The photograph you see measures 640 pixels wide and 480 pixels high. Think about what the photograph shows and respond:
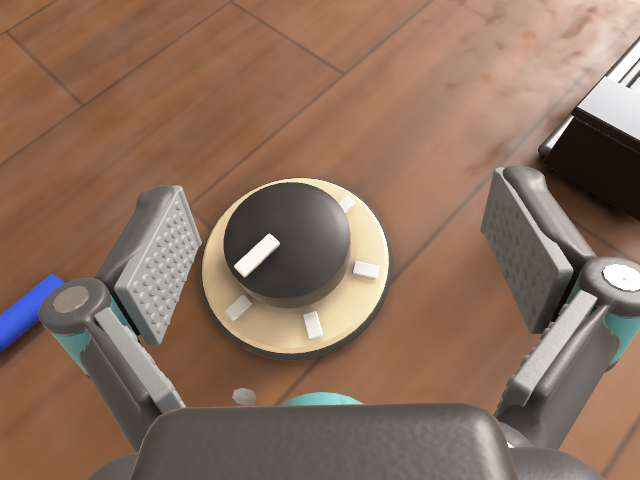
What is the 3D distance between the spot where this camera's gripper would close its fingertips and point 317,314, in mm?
99

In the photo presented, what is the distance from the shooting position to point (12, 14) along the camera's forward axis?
0.365m

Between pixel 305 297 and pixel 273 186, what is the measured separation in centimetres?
6.4

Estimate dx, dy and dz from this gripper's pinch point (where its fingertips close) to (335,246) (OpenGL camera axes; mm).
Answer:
(2, -14, -68)

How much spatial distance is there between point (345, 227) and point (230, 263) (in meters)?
0.061

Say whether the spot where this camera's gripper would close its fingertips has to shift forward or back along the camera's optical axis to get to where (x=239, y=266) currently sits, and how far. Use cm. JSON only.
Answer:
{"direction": "forward", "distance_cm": 6.2}

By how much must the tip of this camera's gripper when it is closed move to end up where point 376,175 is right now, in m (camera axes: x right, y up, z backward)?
(0.031, 0.030, -0.130)

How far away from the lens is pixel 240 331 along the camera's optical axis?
0.220 meters

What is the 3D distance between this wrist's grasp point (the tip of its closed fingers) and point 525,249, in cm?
5.8

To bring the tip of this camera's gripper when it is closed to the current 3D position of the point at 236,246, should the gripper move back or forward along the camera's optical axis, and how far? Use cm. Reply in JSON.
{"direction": "forward", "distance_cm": 7.1}

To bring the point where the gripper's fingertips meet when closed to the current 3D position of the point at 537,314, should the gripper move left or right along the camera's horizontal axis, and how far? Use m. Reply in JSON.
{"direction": "right", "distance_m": 0.049}

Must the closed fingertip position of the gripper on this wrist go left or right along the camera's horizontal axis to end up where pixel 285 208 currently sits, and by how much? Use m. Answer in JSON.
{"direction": "left", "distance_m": 0.023}

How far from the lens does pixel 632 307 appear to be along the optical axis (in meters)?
0.082

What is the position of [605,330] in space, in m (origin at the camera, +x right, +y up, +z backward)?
(0.060, -0.019, -0.086)

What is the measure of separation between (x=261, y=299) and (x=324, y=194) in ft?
0.210

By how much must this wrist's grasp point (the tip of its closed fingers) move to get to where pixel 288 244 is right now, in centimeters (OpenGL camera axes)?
(-2.1, -1.3, -6.9)

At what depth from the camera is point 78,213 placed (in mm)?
272

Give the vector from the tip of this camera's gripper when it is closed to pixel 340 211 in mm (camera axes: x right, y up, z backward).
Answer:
(5, 4, -79)

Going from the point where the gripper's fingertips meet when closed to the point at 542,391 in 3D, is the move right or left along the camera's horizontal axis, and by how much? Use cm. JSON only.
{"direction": "right", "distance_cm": 3.3}

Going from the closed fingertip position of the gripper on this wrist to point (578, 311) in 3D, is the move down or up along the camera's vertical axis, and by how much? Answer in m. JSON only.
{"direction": "down", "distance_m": 0.026}
